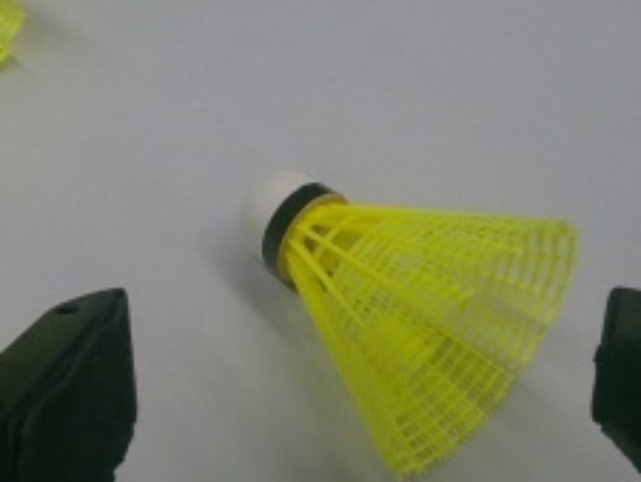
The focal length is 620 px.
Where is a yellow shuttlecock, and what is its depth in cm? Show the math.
Pixel: (428, 289)
Endpoints: (325, 338), (518, 217)
Size in the image = √((518 − 325)² + (338 − 217)²) = 228 px
True size ≈ 5.2 cm
Depth = focal length × true size ÷ size in the image = 620 × 5.2 ÷ 228 = 14.1 cm
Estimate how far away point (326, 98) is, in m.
0.213
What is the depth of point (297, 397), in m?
0.154
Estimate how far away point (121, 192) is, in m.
0.181
